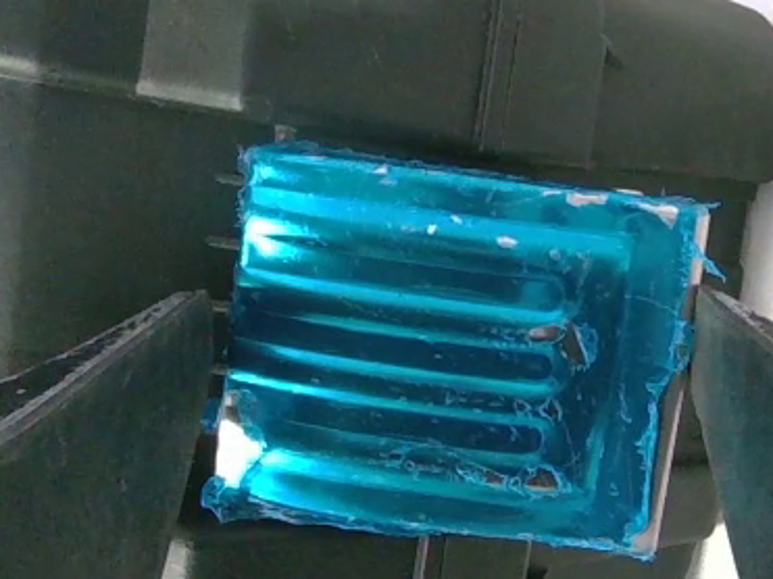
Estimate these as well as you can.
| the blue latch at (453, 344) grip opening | 0.082 metres |
